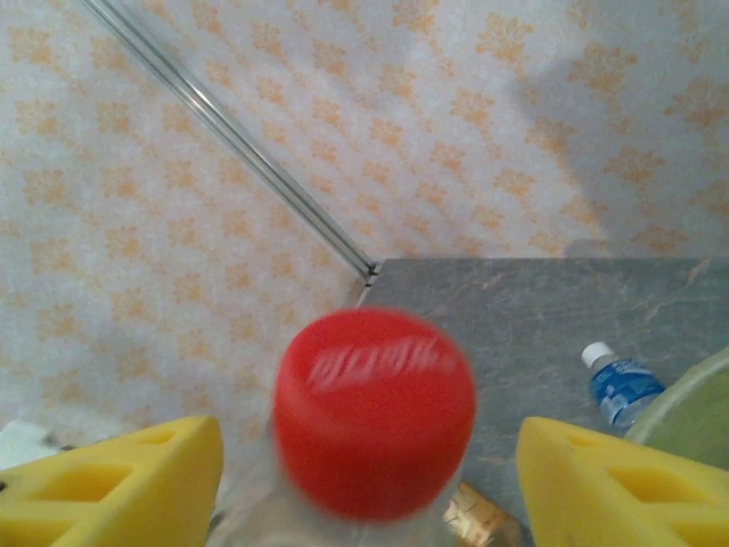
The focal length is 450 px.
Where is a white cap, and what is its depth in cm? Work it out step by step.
Position in the image: (596, 350)
Edges: (582, 360), (607, 345)
Size in the image = √((607 - 582)² + (360 - 345)²) = 29 px
Real size ≈ 3.2 cm
Depth = focal length · real size / size in the image = 450 · 3.2 / 29 = 49.7 cm
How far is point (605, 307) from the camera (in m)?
0.576
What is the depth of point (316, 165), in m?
0.771
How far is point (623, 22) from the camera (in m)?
0.370
